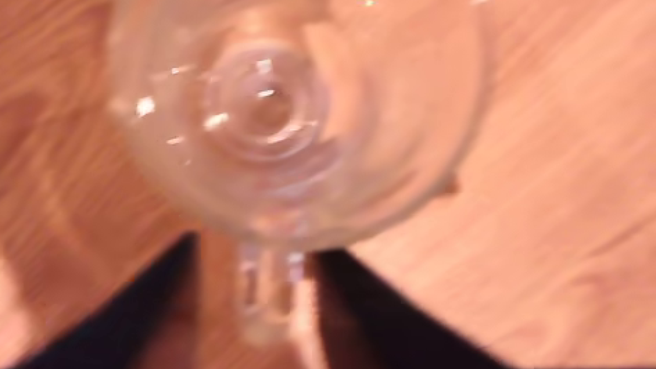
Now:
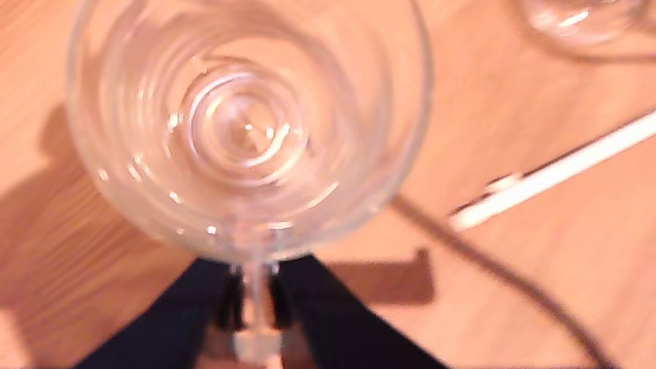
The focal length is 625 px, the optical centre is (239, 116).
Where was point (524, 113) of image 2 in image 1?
out of view
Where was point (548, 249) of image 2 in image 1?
out of view
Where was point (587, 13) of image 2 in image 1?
out of view
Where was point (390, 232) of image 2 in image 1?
out of view
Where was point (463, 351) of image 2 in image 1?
[635, 54]
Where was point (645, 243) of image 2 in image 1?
out of view
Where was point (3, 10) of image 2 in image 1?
out of view
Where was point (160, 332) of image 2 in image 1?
on the gripper
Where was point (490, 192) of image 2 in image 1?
out of view
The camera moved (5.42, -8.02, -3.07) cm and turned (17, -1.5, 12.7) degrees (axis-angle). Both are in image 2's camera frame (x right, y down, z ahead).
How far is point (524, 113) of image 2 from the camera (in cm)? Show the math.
In image 1: out of view, so can't triangulate
Depth: about 28.1 cm
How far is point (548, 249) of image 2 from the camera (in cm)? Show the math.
In image 1: out of view, so can't triangulate
Depth: about 26.0 cm
